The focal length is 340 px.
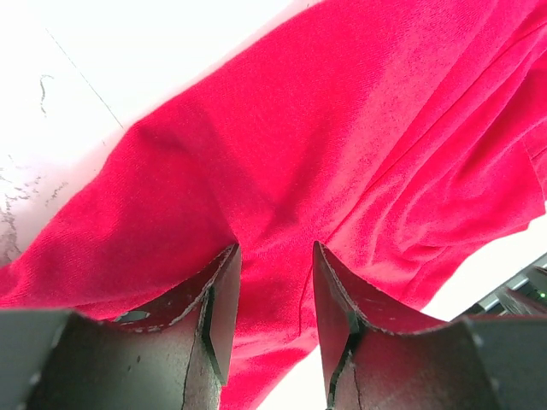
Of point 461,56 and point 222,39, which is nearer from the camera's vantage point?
point 222,39

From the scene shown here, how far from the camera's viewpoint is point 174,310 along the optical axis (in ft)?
0.24

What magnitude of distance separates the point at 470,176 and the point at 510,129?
30 millimetres

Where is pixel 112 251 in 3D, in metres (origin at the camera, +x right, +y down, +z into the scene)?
(-0.060, 0.016, 0.119)

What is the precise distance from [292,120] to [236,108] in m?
0.02

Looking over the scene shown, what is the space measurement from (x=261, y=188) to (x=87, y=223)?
65mm

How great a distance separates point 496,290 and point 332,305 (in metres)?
0.38

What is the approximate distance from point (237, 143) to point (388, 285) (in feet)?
0.47

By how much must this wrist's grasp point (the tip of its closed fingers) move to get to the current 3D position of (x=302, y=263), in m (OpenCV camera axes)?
(0.013, 0.010, 0.018)

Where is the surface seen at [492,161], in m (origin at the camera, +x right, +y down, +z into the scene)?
(0.117, -0.024, 0.181)

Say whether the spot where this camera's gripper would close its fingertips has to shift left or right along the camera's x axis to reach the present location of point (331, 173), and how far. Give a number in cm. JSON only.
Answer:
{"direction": "right", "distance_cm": 2.4}

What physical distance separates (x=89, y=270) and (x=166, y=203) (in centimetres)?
3.6

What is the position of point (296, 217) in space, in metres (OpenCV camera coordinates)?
(0.008, 0.005, 0.148)

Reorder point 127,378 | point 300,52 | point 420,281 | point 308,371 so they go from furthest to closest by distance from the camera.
point 308,371, point 420,281, point 300,52, point 127,378

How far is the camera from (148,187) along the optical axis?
11.5cm

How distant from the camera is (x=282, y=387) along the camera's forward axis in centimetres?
27.4

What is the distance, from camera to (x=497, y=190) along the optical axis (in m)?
0.20

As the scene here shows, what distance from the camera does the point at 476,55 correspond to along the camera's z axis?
14.1 cm

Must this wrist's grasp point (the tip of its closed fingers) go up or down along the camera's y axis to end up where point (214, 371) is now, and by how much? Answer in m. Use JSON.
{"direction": "down", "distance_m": 0.024}

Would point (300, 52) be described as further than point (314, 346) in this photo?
No

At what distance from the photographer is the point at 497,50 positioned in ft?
0.47

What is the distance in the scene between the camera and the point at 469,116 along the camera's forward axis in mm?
161

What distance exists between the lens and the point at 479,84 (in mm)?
150

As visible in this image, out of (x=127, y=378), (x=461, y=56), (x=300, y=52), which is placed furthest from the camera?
(x=461, y=56)

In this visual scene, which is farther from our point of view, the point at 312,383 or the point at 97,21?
the point at 312,383

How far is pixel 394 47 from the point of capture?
11.9cm

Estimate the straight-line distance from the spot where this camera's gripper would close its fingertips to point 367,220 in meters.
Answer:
0.05
